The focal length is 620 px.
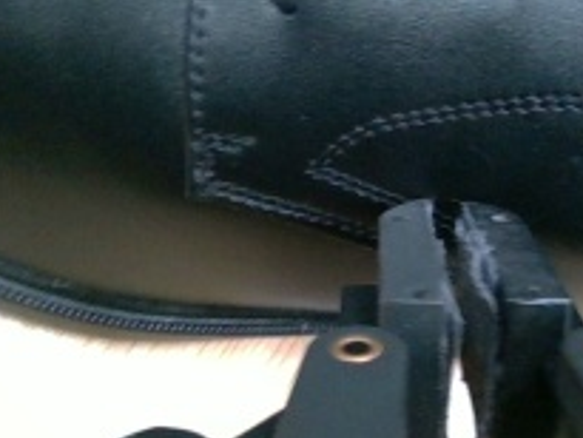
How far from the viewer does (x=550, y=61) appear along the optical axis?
3.16 inches

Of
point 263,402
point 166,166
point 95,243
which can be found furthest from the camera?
point 263,402

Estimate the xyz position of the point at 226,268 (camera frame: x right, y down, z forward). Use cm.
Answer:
(-1.2, 1.0, 12.3)

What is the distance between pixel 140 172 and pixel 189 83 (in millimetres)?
18

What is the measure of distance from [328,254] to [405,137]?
30 mm

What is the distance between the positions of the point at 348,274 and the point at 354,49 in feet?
0.153

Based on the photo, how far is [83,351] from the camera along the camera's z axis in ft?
0.477

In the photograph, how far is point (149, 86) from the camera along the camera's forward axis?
0.095m

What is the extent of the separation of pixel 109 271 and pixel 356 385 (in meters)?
0.079

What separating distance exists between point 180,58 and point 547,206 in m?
0.058

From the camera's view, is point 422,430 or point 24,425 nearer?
point 422,430

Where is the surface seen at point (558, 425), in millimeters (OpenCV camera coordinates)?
(34, 26, 72)

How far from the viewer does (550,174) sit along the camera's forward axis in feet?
0.282

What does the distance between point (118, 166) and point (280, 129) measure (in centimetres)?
2.8

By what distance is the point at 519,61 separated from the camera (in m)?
0.081

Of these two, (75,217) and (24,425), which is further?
(24,425)

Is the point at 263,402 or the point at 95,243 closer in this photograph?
the point at 95,243

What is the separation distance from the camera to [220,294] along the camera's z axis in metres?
0.134

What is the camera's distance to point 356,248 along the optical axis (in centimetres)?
10.7

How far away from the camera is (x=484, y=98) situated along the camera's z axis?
84 millimetres

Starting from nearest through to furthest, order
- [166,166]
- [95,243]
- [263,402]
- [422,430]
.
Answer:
[422,430] < [166,166] < [95,243] < [263,402]

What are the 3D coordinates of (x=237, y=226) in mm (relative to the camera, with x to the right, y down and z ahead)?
(-9, 1, 106)

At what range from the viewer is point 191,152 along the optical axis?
0.098 m
